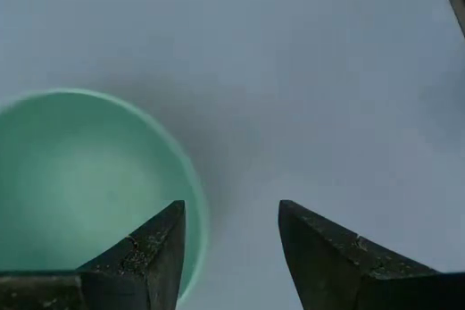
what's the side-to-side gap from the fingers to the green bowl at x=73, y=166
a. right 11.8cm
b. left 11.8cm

b

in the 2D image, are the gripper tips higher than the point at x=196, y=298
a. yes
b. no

a

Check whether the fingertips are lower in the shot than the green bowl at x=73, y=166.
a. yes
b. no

a

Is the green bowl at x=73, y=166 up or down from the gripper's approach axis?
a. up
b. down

b

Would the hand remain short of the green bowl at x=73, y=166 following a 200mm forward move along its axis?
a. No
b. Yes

a

